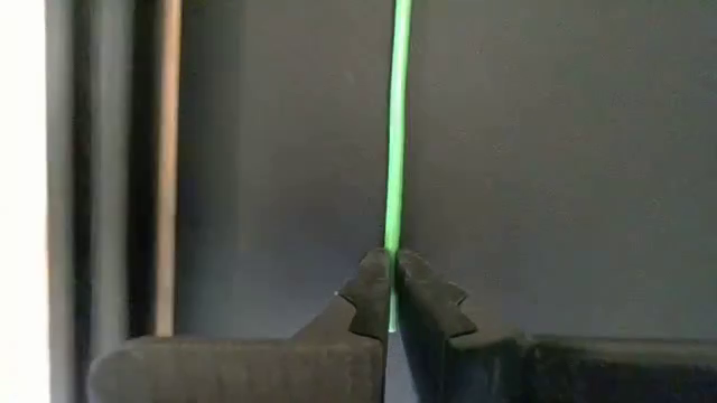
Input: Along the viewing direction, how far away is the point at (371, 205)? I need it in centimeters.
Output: The camera is separated from the point at (371, 205) by 10.9cm.
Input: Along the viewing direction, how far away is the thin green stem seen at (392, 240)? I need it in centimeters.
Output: The camera is separated from the thin green stem seen at (392, 240) by 10.9cm.
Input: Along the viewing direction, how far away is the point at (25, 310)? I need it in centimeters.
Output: The camera is separated from the point at (25, 310) by 9.4cm.
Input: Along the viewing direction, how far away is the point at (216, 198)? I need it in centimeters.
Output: The camera is separated from the point at (216, 198) by 10.6cm.
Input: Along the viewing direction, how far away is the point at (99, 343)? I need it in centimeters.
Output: The camera is separated from the point at (99, 343) by 9.6cm.
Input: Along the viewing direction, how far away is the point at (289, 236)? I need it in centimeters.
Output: The camera is separated from the point at (289, 236) by 10.9cm.
